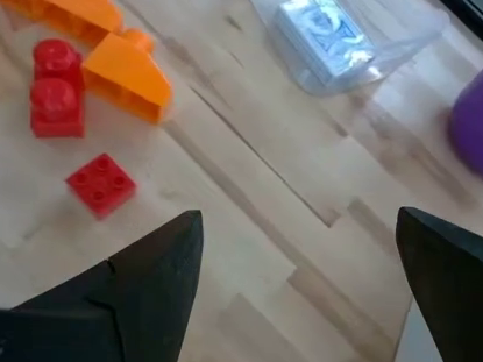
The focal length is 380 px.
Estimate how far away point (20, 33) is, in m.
0.294
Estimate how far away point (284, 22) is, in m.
0.366
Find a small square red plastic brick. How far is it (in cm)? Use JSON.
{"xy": [103, 185], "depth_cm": 24.9}
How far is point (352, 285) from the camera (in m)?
0.299
